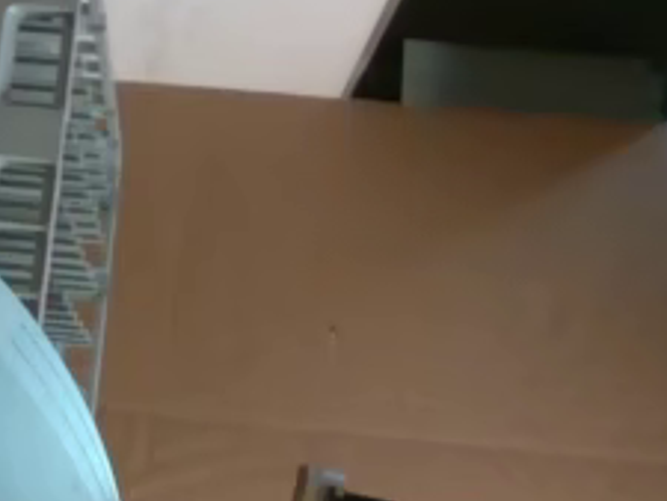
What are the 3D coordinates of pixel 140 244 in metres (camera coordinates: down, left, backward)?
(-0.007, 0.236, -1.159)

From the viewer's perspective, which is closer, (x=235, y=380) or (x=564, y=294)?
(x=235, y=380)

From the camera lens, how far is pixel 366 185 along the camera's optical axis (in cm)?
124.1

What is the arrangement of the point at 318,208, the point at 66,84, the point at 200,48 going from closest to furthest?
1. the point at 66,84
2. the point at 200,48
3. the point at 318,208

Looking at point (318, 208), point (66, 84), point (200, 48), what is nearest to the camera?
point (66, 84)

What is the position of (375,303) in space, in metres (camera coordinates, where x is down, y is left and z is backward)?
(0.065, -0.044, -1.213)

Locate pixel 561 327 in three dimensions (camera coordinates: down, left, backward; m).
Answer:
(0.094, -0.267, -1.263)

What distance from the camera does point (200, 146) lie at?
47.35 inches

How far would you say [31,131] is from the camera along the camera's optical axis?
536 millimetres

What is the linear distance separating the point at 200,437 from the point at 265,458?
0.264 feet

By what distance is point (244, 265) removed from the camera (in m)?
1.184

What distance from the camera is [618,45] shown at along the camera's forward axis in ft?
4.222

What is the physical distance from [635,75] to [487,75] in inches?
7.68

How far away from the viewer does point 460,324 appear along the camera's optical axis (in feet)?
4.051

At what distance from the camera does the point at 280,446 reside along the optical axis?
3.786 feet

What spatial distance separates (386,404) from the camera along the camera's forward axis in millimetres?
1192

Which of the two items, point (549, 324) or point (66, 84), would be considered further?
point (549, 324)

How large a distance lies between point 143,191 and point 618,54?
2.038 ft

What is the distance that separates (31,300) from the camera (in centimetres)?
51.9

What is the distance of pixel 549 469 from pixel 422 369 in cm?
18.9

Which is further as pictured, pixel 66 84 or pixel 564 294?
pixel 564 294

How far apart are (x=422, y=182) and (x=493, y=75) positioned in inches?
6.93

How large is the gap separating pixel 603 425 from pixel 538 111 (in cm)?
39.9
